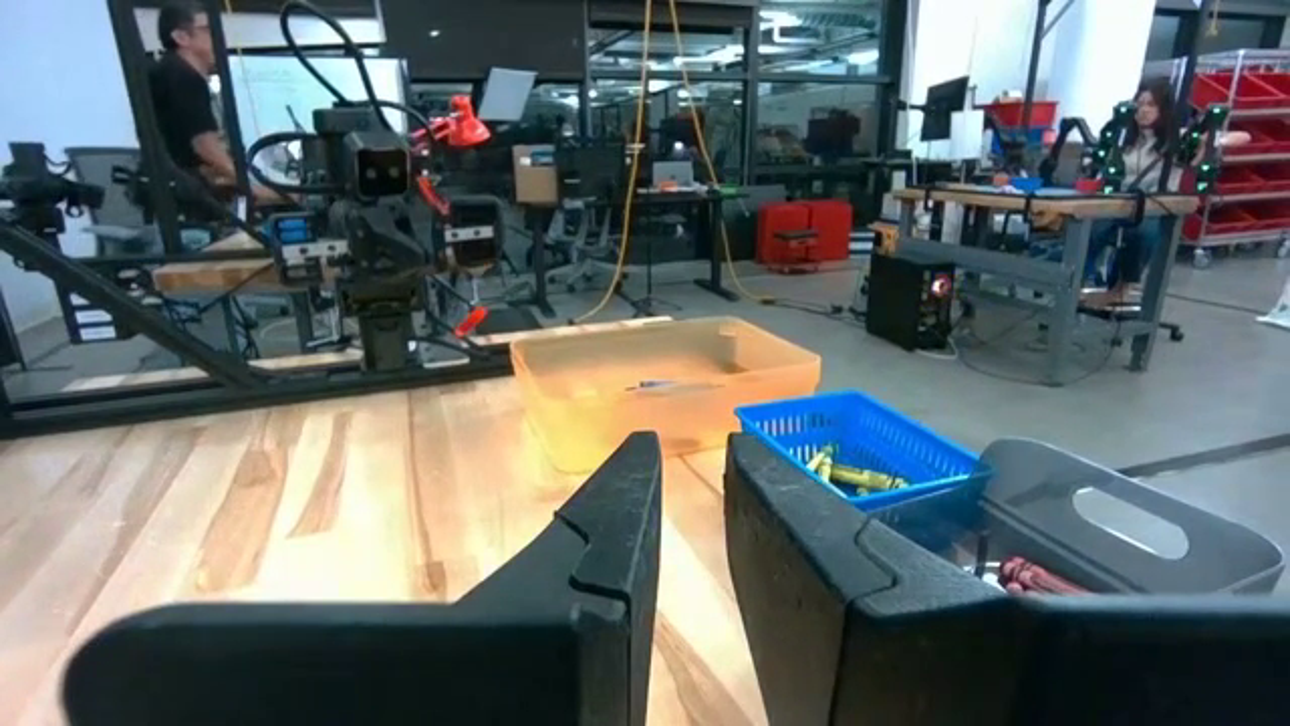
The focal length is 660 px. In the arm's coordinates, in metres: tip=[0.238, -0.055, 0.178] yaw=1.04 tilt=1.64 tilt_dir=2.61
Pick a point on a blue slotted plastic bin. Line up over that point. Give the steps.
Blue slotted plastic bin: at (883, 442)
Going straight down, the gripper lands: below the picture
Error right in the picture ≈ 0.172 m
Error up in the picture ≈ 0.356 m
Picture right, in the arm's axes = (cos(yaw), sin(yaw)) = (cos(1.04), sin(1.04)) = (0.506, 0.862)
Picture up, in the arm's axes = (-sin(yaw), cos(yaw)) = (-0.862, 0.506)
Move = error right × picture right + error up × picture up = 0.172 × (0.506, 0.862) + 0.356 × (-0.862, 0.506) = (-0.220, 0.328) m
New position = tip + move = (0.238, -0.055) + (-0.220, 0.328) = (0.018, 0.273) m
Distance to move = √((-0.220)² + 0.328²) = 0.395 m
Lined up already (within 0.02 m)? 0.395 ≥ 0.02, so no
